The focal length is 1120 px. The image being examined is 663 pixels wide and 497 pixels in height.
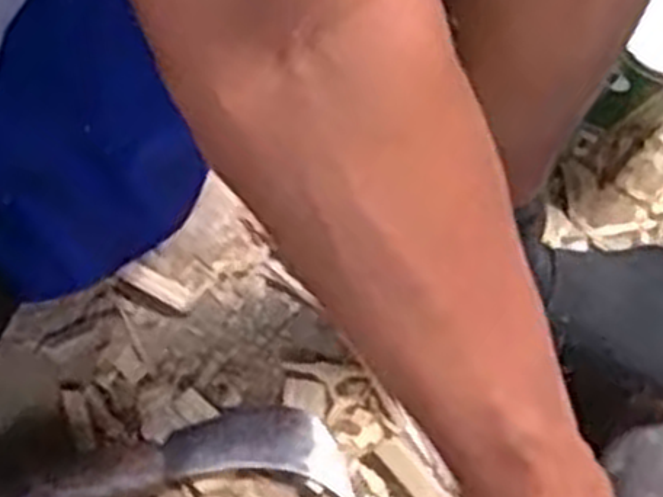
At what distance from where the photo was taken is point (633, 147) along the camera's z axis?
0.740 meters

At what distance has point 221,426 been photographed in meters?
0.693

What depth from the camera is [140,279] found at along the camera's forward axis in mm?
713

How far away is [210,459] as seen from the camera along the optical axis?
682 mm

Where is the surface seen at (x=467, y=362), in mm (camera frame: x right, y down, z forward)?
(45, 38, 381)

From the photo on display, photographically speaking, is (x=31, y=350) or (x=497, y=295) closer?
(x=497, y=295)

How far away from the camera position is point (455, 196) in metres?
0.360

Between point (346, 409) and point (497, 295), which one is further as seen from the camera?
point (346, 409)

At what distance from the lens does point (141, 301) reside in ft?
2.327

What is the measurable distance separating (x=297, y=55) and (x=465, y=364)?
120mm

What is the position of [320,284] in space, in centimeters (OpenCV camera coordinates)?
(-0.4, 1.2, 38.1)

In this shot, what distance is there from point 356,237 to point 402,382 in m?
0.063

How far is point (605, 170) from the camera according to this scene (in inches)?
29.11

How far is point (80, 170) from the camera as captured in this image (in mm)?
483

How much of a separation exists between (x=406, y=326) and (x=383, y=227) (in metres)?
0.039

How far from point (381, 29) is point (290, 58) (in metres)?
0.029

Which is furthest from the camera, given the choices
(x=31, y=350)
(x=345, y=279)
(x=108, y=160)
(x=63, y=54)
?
(x=31, y=350)

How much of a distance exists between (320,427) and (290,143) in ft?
1.239

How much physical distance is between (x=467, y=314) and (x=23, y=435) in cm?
40.3

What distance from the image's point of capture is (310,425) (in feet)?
2.281

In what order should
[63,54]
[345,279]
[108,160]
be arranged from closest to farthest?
[345,279], [63,54], [108,160]

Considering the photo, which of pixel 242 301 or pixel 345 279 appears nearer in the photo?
pixel 345 279

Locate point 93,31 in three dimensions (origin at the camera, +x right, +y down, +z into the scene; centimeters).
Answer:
(-9.1, -8.3, 42.5)
